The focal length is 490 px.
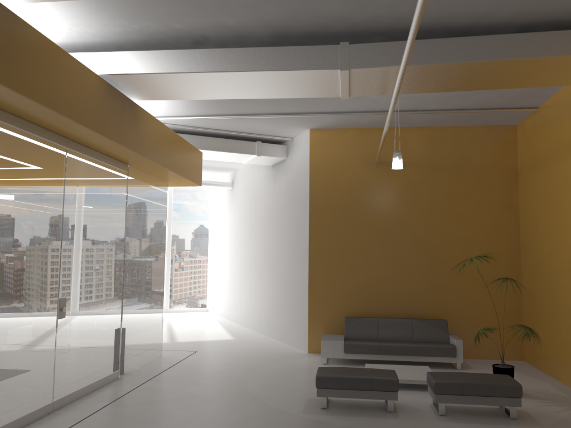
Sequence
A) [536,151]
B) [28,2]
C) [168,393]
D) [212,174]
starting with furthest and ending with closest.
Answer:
[212,174], [536,151], [168,393], [28,2]

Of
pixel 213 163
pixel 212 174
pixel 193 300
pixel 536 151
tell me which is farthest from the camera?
pixel 193 300

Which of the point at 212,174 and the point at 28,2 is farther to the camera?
the point at 212,174

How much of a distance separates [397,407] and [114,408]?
3490 millimetres

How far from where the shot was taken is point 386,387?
235 inches

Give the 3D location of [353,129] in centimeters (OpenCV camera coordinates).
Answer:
(137, -171, 1003)

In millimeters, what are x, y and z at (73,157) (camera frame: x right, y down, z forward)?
(-2688, -719, 6282)

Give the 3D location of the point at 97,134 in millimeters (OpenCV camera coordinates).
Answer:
(-2245, -951, 5915)

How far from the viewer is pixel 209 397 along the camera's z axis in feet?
21.4

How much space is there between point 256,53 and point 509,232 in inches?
248

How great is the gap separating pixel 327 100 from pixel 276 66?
2.67 meters

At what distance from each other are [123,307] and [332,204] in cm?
446

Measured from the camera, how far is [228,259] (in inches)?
596

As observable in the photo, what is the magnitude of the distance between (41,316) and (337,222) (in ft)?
19.1

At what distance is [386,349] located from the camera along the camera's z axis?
8.49m

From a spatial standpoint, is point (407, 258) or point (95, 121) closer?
point (95, 121)

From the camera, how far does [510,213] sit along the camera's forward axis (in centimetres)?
949

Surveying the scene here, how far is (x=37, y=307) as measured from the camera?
5553 millimetres

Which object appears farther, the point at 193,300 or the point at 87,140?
the point at 193,300

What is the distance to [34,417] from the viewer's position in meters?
5.48

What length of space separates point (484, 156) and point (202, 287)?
10742 millimetres

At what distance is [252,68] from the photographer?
582cm

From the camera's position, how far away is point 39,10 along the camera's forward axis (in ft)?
17.8
